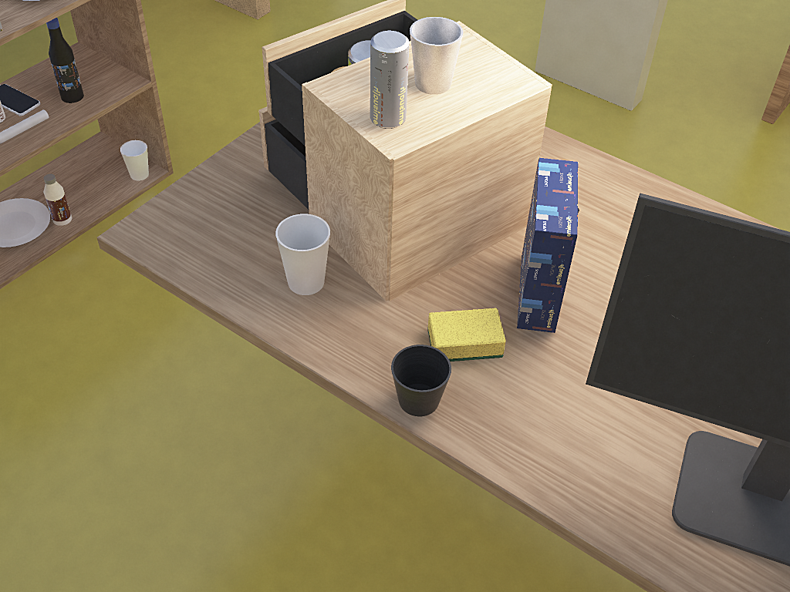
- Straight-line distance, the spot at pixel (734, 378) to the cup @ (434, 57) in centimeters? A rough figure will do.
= 61
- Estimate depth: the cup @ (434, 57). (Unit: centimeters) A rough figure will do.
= 138
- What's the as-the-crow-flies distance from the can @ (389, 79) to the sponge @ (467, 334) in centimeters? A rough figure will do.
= 40
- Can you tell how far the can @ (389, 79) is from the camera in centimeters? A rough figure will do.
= 131
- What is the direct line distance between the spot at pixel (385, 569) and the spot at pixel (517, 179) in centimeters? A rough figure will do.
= 92
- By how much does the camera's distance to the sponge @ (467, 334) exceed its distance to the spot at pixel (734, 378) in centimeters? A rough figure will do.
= 29
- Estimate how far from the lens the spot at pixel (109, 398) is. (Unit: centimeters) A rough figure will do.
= 229
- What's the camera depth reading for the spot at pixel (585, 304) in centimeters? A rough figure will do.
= 155
